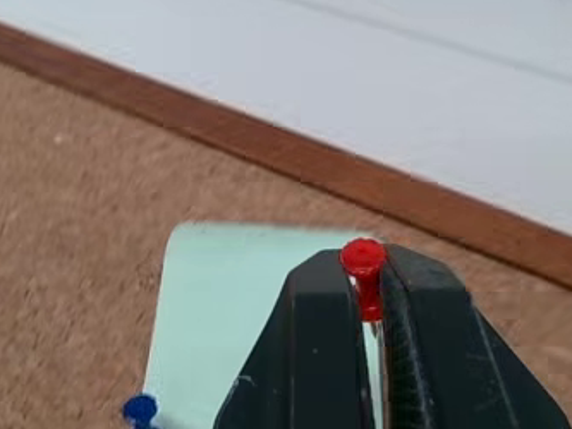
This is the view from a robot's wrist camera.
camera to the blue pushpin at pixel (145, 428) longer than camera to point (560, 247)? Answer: No
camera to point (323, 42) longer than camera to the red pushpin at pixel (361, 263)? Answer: Yes
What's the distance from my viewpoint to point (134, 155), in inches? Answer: Approx. 7.8 inches
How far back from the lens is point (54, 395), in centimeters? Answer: Approx. 14.1 centimeters
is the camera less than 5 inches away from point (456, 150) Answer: No
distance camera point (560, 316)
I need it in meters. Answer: Approx. 0.158 meters
